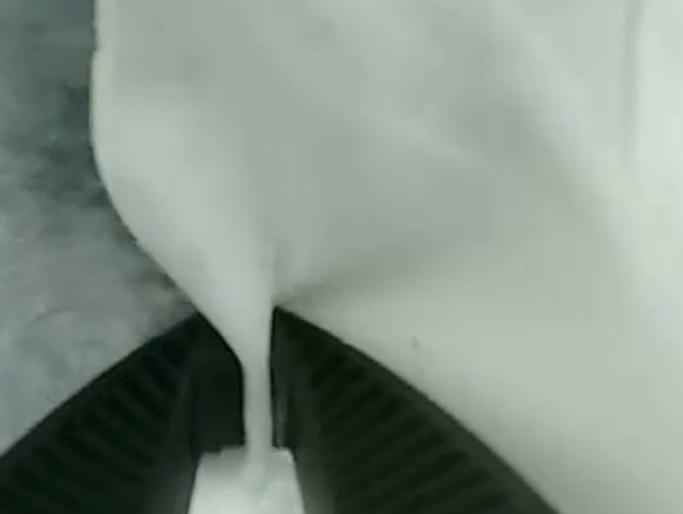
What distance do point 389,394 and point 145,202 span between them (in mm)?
41

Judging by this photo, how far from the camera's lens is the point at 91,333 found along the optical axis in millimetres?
133

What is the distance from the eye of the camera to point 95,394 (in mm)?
108

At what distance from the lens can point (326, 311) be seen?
5.04 inches

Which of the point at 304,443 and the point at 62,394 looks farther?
the point at 62,394

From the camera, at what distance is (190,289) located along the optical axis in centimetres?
12.4

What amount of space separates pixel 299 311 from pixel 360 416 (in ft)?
0.077

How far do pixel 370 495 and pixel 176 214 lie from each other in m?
0.046

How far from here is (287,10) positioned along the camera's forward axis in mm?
110

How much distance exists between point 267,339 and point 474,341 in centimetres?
2.9

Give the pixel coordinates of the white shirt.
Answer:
(460,101)

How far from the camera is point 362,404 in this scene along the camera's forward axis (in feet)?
0.364

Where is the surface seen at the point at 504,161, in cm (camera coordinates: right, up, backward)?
(2.2, 1.3, -11.9)

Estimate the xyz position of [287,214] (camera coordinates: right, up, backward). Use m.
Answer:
(-0.007, 0.006, -0.121)

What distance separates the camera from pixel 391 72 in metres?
0.114

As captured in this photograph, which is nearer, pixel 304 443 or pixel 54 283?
pixel 304 443

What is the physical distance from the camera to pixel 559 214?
0.402 ft
